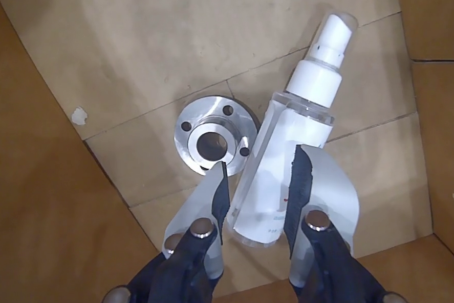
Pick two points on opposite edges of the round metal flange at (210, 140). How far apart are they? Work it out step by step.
Physical span ≈ 5.4 cm
Opposite edges: (199, 173), (227, 98)
Span in the image = √((227 − 199)² + (173 − 98)²) = 80 px
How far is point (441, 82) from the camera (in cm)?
12.6
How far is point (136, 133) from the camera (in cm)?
16.8
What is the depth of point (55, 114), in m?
0.154
